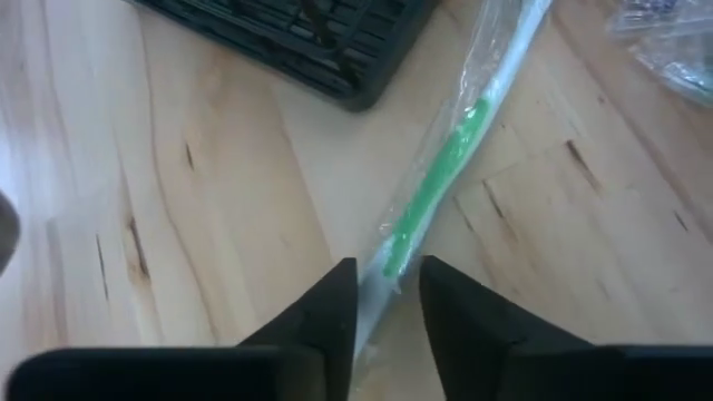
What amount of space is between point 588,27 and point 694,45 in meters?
0.03

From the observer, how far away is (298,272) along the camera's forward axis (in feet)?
0.41

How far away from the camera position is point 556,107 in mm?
108

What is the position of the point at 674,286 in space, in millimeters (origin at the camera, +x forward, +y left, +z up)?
(91, -81, -21)

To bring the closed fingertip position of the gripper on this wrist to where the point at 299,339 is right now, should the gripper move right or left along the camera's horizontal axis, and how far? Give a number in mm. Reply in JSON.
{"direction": "left", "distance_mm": 20}

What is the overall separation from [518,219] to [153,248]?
13.8cm

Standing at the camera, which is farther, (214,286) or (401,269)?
(214,286)

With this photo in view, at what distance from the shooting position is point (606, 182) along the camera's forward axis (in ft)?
0.33

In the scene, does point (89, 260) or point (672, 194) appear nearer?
point (672, 194)

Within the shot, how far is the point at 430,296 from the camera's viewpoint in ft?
0.31

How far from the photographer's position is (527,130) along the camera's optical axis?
0.11 metres

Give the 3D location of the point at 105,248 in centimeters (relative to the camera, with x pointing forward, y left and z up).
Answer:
(15.5, 11.0, -2.0)

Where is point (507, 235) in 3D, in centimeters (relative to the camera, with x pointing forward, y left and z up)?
(10.6, -4.4, -0.9)

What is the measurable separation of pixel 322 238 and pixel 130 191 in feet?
0.31

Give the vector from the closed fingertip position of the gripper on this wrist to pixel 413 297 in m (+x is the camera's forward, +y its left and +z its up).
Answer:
(0.001, -0.007, -0.010)

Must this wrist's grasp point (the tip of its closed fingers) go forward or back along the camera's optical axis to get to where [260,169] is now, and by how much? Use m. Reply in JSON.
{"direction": "forward", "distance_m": 0.027}

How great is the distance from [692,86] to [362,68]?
93 millimetres

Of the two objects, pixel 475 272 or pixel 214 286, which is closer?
pixel 475 272

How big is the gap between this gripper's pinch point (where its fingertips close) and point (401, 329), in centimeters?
2.0

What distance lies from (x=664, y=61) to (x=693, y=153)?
0.090 ft

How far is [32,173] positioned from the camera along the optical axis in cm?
17.9

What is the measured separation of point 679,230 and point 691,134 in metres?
0.03

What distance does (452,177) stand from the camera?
0.373 ft

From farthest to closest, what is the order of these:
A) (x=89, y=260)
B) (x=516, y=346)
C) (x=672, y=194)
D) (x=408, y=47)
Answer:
(x=89, y=260) → (x=408, y=47) → (x=672, y=194) → (x=516, y=346)

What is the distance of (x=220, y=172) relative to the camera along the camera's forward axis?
0.14 meters

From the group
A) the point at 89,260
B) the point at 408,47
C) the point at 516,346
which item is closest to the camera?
the point at 516,346

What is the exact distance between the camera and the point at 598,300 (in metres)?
0.10
